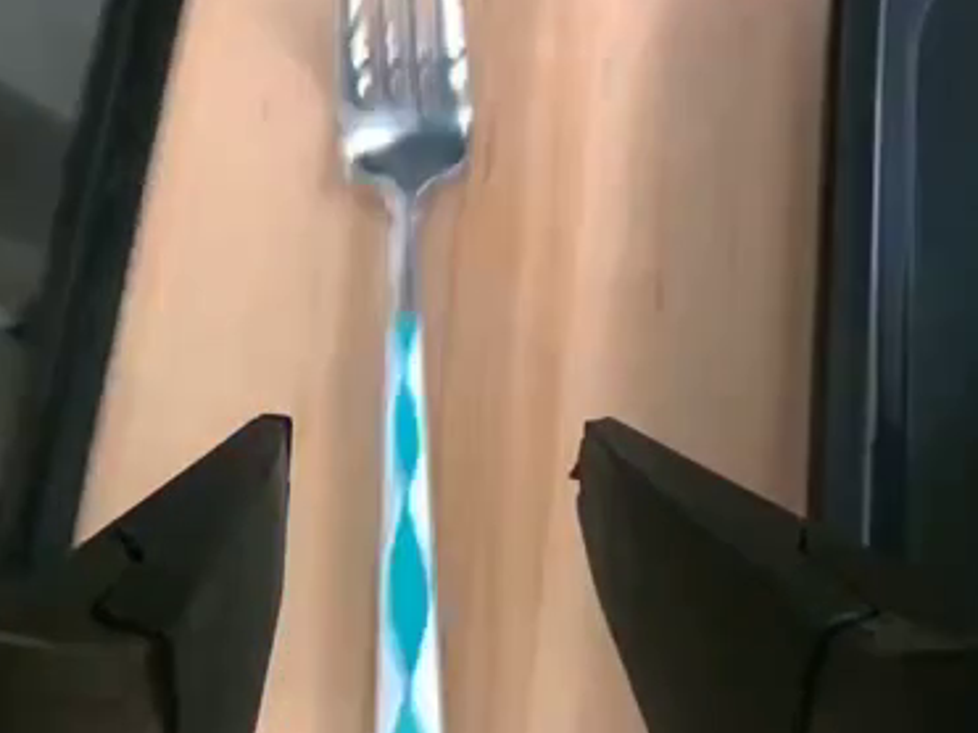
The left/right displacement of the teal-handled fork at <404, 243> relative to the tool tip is 0.4 centimeters to the left.
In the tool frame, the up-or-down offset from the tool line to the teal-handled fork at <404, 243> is 0.7 centimeters up.
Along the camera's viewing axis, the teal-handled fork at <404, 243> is 17.8 centimeters out.
